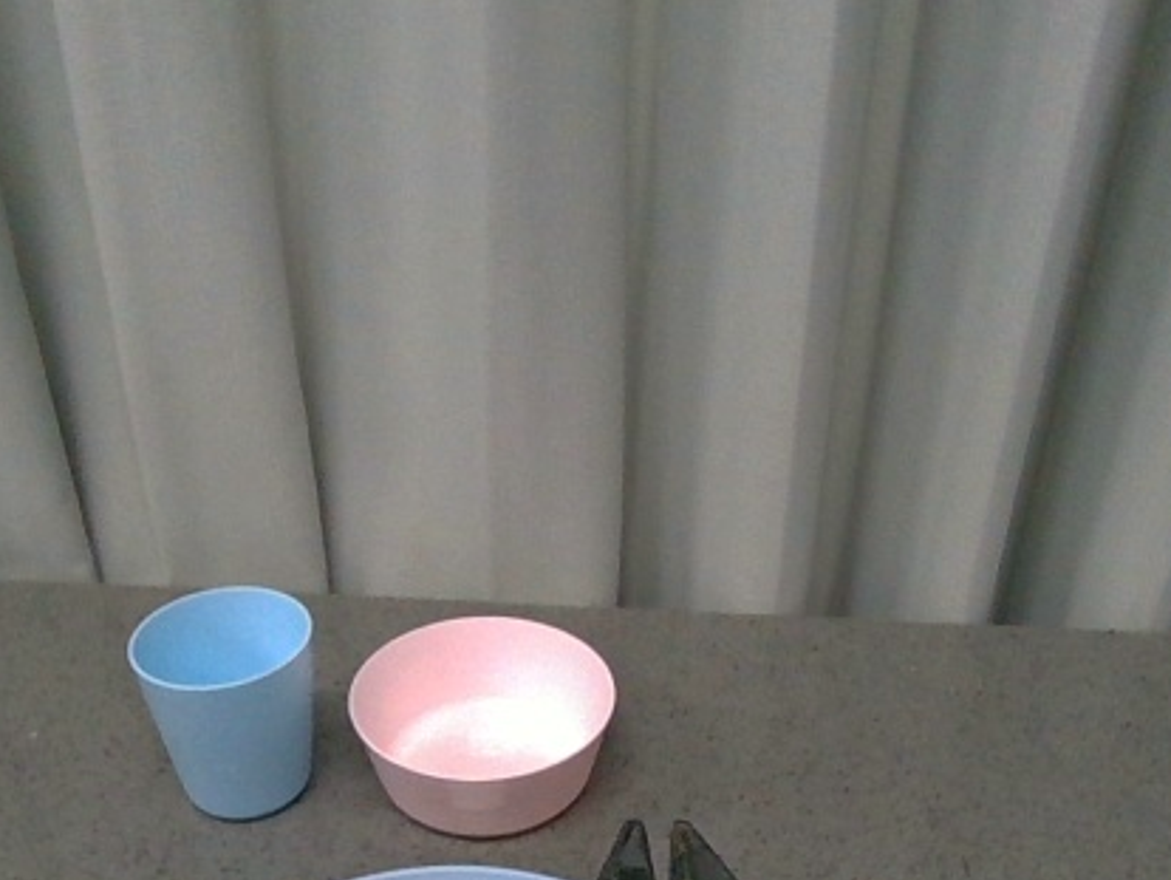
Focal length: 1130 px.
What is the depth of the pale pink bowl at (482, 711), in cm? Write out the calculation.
True span ≈ 11.2 cm
Edges: (354, 727), (606, 727)
Apparent span = 606 - 354 = 252 px
Distance = focal length * true span / apparent span = 1130 * 11.2 / 252 = 50.2 cm
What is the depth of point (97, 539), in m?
0.677
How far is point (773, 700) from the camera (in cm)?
57.7
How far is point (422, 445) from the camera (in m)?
0.611
